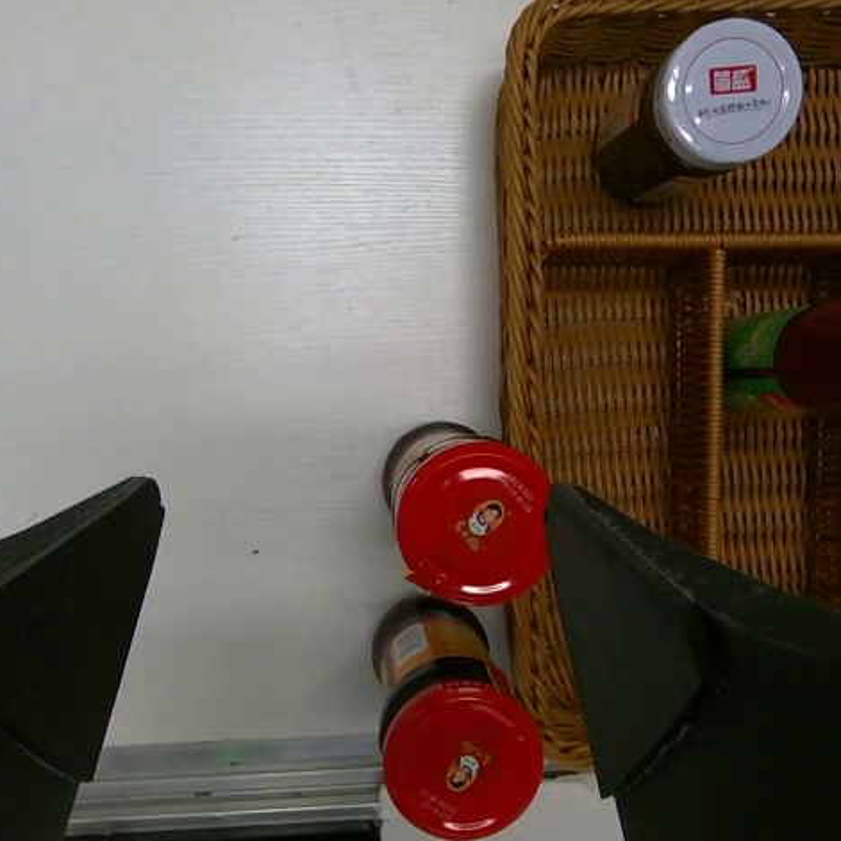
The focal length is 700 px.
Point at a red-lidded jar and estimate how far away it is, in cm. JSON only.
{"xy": [461, 747], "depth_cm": 28.1}
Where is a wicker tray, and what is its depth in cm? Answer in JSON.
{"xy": [620, 295], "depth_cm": 40.3}
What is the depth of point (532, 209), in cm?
34.3
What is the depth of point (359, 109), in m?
0.40
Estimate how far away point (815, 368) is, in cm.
29.9
